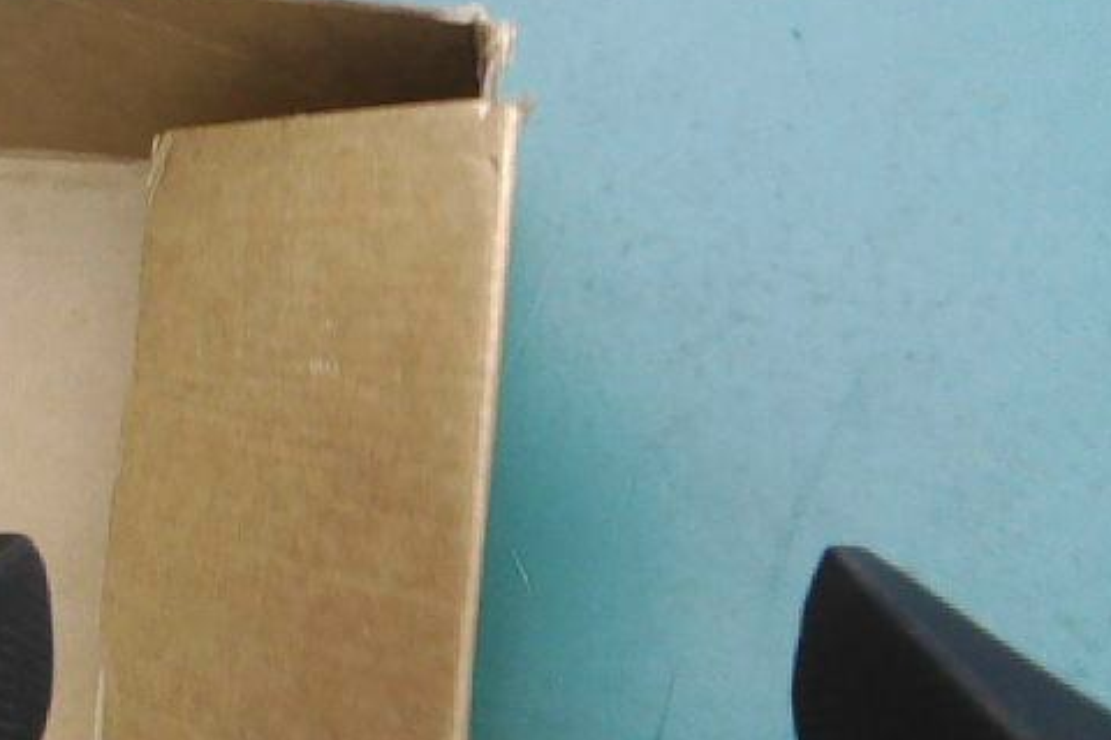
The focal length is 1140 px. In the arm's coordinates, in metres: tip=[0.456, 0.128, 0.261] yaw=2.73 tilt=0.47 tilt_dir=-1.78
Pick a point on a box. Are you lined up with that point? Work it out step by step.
Box: pixel (116, 269)
Spot straight below the gripper: (486, 513)
Offset right in the picture ≈ -0.099 m
Offset up in the picture ≈ 0.064 m
Picture right, in the arm's axes = (cos(yaw), sin(yaw)) = (cos(2.73), sin(2.73)) = (-0.916, 0.400)
Picture up, in the arm's axes = (-sin(yaw), cos(yaw)) = (-0.400, -0.916)
Move = offset right · picture right + offset up · picture up = -0.099 · (-0.916, 0.400) + 0.064 · (-0.400, -0.916) = (0.065, -0.098) m
Goal = tip + move = (0.456, 0.128) + (0.065, -0.098) = (0.521, 0.030) m
Length of the move = √(0.065² + (-0.098)²) = 0.118 m
Lined up (within 0.02 m)? 0.118 ≥ 0.02, so no
